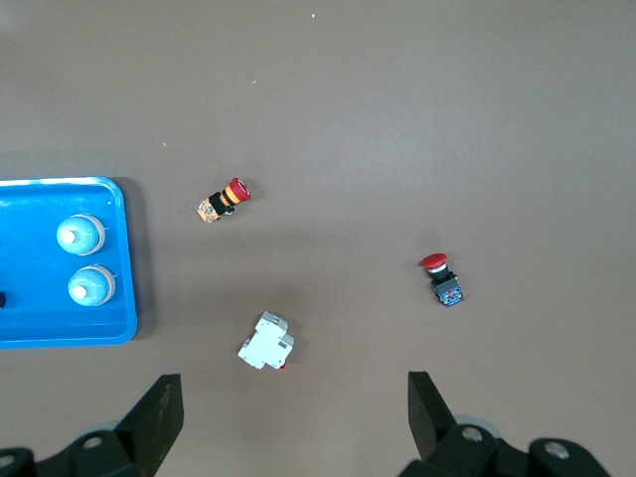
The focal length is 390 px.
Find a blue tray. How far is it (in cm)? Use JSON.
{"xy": [41, 317], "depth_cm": 63.1}
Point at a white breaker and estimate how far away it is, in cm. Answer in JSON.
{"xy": [270, 345], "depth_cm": 59.4}
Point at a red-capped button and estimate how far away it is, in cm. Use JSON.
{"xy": [435, 260], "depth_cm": 57.1}
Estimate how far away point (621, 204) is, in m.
0.585
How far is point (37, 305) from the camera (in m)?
0.629
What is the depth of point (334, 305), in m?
0.619
